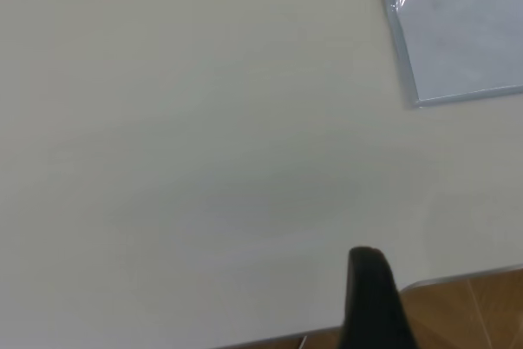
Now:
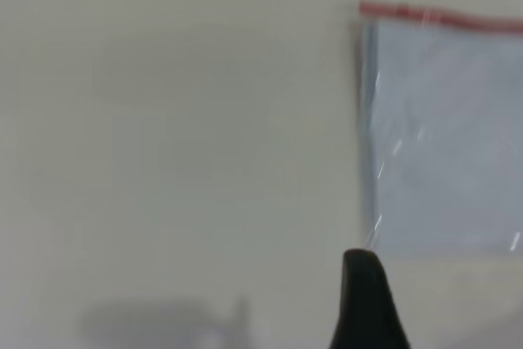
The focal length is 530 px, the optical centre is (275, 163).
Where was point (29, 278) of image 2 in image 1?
[116, 158]
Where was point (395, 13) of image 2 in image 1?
out of view
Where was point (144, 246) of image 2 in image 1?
[206, 125]
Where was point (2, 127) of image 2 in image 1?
[84, 55]
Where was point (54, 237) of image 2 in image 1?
[132, 127]
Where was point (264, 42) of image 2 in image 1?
out of view
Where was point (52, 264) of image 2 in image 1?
[133, 146]
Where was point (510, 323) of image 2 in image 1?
out of view
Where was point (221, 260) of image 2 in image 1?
[273, 127]
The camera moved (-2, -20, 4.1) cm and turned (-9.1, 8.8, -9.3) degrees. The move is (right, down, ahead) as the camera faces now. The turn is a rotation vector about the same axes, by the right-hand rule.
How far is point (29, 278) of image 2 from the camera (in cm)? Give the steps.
Same point in image 1: (116, 158)
Lens distortion: small
Corrected for the turn = (116, 158) rotated by (9.1, -8.8, 9.3) degrees = (29, 35)
Shift in y = 35 − 278 = -243 px
Pixels from centre = 35 − 163 = -128 px
Depth = (focal length × move down − pixels from centre × move ahead) / shift = (530 × (-20) − (-128) × 4.1) / (-243) = (-10600 − (-524.8)) / (-243) = -10075.2 / (-243) = 41.5 cm
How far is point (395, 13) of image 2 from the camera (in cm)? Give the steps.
Same point in image 1: out of view, so can't triangulate
Depth by eye ≈ 53.1 cm
